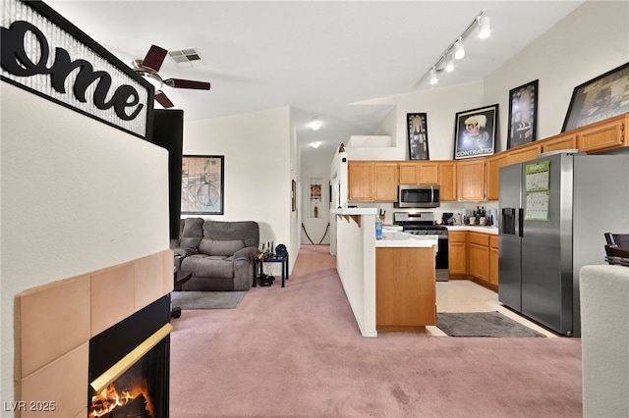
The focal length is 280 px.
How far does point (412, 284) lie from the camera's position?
271cm

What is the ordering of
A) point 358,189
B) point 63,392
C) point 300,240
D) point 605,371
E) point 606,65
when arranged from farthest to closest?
point 300,240 > point 358,189 > point 606,65 > point 605,371 > point 63,392

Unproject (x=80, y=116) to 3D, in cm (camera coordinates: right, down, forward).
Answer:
(-55, -22, 67)

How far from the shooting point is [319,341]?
2447 mm

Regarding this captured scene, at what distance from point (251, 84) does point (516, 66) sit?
3.96 metres

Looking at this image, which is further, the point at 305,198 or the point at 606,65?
the point at 305,198

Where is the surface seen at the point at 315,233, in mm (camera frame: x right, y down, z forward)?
(49, 803, 9484)

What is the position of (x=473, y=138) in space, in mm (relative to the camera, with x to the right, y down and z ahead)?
(2754, -1219, 4934)

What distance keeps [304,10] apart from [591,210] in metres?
3.12

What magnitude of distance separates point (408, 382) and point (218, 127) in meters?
4.48

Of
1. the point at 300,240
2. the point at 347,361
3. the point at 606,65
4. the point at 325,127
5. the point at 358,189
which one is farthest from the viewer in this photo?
the point at 300,240

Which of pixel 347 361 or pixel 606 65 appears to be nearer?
pixel 347 361

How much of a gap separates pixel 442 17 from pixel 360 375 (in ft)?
11.6

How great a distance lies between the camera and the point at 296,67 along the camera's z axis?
353 cm

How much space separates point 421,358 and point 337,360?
0.64 meters

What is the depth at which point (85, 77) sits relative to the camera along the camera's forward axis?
2.25ft

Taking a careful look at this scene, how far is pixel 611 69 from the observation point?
9.71 feet

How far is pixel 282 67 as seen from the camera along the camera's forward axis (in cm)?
346

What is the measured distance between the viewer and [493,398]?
171 cm

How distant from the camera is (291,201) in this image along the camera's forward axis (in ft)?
16.8

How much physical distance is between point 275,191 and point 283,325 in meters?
2.47

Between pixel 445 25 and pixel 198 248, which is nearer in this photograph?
pixel 445 25

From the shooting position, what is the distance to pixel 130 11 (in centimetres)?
224
